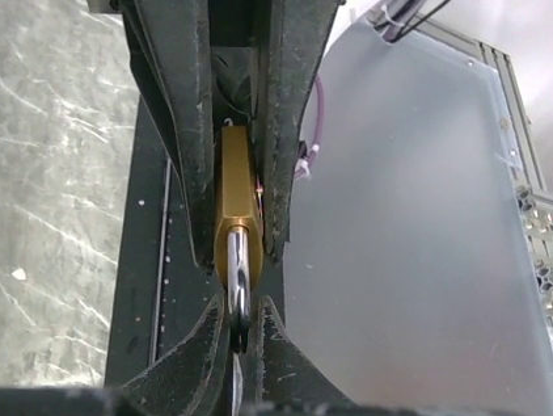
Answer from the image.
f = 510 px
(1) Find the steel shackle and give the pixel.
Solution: (239, 270)
